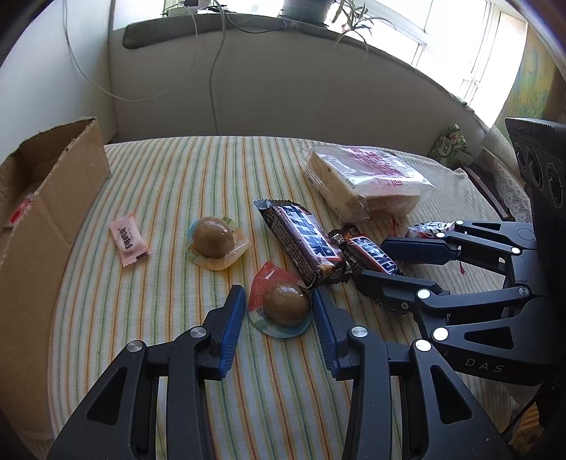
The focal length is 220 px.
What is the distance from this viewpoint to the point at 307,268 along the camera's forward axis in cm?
12.3

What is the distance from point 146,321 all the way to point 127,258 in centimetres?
4.5

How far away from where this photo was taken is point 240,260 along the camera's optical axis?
14.0 cm

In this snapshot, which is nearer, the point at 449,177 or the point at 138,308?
the point at 138,308

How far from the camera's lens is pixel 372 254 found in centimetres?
14.0

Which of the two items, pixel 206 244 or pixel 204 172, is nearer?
pixel 206 244

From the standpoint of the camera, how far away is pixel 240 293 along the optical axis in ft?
0.361

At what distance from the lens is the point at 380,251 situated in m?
0.144

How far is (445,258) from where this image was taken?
11.8cm

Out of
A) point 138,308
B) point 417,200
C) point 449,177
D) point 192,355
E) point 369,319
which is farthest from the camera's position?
point 449,177

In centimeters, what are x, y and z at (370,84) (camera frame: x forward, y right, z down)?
(49.4, 27.6, -44.8)

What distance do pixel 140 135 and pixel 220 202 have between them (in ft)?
1.778

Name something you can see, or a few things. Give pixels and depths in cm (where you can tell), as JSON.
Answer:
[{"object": "small pink sachet", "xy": [127, 239], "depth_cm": 12.5}, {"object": "cardboard box", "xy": [42, 197]}, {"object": "red-and-clear packet", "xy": [281, 301]}]

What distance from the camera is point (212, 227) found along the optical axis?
5.22 inches

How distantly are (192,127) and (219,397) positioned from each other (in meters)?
0.604

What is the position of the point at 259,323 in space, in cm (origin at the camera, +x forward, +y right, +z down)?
(11.6, -1.1, 5.0)

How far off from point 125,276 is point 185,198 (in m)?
0.079

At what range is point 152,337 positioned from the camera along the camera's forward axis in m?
0.097
